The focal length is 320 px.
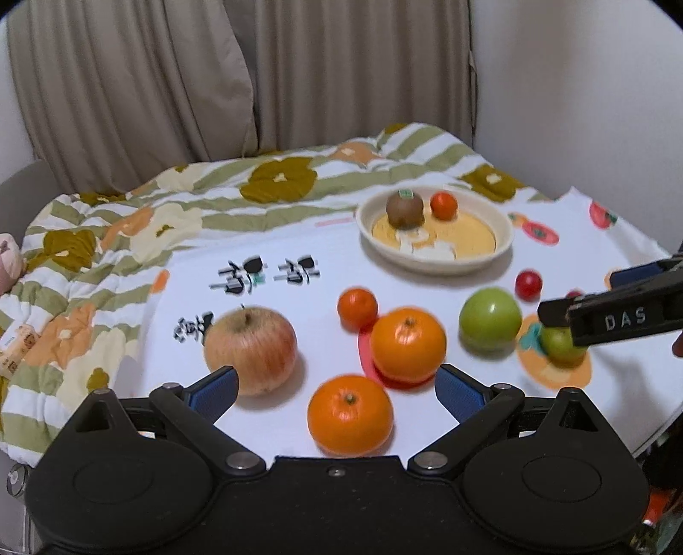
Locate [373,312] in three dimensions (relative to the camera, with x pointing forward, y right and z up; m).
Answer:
(0.276, 0.032, -0.014)

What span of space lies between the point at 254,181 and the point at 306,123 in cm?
44.6

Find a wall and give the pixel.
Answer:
(576, 86)

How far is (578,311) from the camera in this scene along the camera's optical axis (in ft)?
0.385

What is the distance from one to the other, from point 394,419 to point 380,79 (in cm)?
140.2

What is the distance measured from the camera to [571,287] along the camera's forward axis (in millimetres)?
299

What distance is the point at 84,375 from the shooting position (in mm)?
478

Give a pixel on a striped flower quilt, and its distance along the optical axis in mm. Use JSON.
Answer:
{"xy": [128, 231], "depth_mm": 851}

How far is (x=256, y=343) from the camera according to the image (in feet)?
0.684

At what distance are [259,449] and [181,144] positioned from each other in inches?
53.21

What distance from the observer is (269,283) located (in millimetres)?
347

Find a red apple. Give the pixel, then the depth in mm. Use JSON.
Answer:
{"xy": [250, 350], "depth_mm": 206}

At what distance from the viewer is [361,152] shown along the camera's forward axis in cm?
111.6

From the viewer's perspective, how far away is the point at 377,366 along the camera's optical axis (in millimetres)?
233

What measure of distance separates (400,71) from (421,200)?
1.146m

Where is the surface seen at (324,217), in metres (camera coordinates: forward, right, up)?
(0.791, -0.031, 0.199)

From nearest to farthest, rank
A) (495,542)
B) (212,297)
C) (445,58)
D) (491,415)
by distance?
(495,542) < (491,415) < (212,297) < (445,58)

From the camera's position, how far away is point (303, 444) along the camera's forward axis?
0.210m

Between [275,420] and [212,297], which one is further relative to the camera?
[212,297]

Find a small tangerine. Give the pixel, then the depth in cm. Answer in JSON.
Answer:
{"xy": [357, 308], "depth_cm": 27.1}

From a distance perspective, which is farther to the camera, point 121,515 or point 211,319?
point 211,319
